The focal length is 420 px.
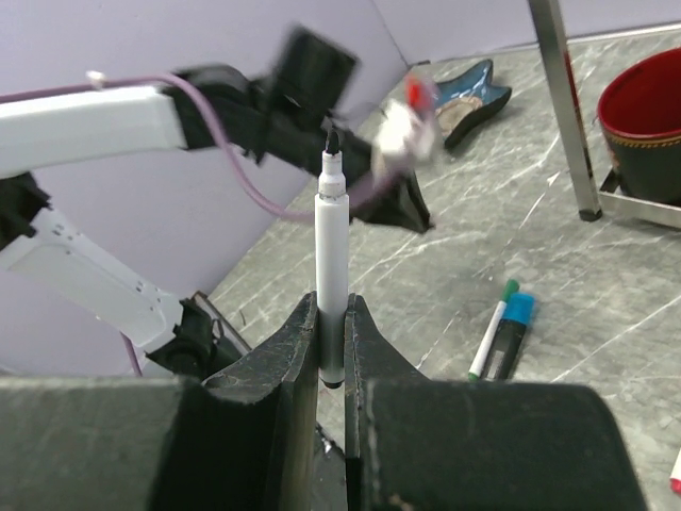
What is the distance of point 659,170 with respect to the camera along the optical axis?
0.350 metres

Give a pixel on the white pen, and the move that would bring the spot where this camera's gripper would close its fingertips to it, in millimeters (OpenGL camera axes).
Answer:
[331, 266], offset (0, 15, 30)

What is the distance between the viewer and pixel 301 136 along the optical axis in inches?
15.48

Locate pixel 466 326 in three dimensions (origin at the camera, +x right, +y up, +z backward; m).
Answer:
(0.132, -0.081, -0.468)

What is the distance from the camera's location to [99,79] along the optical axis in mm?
362

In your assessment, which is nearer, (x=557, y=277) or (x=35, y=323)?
(x=557, y=277)

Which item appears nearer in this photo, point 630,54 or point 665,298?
point 665,298

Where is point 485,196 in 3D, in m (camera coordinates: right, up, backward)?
(0.190, 0.079, -0.578)

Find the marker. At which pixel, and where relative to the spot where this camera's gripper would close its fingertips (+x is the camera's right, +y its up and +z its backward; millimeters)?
[514,339], offset (169, -66, -262)

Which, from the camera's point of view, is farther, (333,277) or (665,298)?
(665,298)

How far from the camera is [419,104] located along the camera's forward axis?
0.344 metres

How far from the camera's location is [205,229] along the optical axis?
0.834m

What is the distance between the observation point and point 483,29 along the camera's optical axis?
81.7 cm

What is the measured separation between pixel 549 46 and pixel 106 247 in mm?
735

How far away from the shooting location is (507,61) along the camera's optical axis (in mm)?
767

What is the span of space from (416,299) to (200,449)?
50.9 cm

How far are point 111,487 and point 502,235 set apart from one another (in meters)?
0.534

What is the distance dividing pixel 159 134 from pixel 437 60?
0.777 m

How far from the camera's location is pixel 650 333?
360mm
